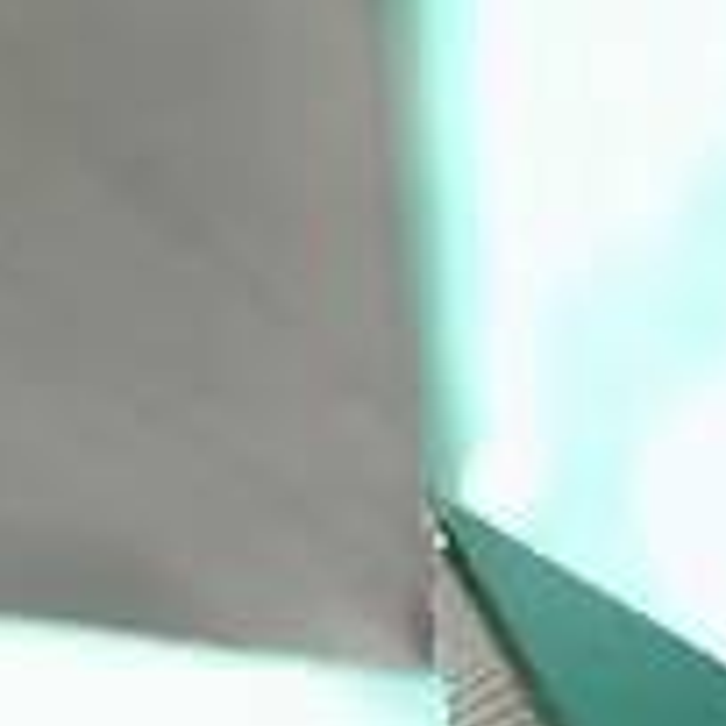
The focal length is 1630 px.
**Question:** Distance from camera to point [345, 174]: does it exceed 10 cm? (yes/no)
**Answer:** Yes

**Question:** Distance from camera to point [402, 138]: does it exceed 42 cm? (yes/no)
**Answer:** No

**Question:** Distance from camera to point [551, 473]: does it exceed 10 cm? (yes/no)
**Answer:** Yes

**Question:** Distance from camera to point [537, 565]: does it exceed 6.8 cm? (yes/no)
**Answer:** Yes

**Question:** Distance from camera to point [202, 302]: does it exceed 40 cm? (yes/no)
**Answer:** No

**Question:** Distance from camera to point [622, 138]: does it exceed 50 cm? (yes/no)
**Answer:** No

